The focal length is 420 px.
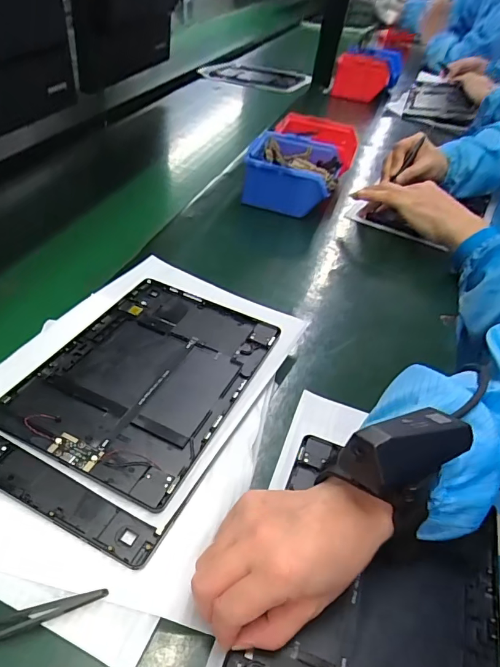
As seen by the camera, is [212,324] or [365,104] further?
[365,104]

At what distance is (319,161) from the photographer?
767mm

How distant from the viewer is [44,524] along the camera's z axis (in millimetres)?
243

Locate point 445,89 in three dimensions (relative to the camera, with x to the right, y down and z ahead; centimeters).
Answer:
(38.6, -47.5, 113.3)

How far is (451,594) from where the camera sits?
0.925 feet

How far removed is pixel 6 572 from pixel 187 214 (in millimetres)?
568

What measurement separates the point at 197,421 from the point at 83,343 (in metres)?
0.139

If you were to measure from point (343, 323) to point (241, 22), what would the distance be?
4.781ft

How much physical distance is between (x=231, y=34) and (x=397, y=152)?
0.995m

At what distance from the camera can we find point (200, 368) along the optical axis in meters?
0.395

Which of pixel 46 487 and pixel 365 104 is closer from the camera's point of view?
pixel 46 487

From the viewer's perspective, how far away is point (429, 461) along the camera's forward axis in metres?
0.240

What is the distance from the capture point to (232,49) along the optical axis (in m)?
1.438

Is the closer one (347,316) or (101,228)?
(347,316)

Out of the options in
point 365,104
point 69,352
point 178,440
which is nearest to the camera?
point 178,440

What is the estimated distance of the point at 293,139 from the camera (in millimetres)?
778

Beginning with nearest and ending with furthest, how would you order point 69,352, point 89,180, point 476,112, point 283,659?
point 283,659, point 69,352, point 89,180, point 476,112

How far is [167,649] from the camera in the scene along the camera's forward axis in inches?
8.37

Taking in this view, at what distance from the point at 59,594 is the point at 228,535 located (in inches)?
4.41

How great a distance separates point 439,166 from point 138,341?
572 millimetres

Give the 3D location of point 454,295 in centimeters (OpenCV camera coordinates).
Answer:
(25.1, -3.4, 61.9)

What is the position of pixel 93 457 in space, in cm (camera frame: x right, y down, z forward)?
(-11.5, 9.1, 28.5)

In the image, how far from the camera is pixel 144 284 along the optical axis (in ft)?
1.594
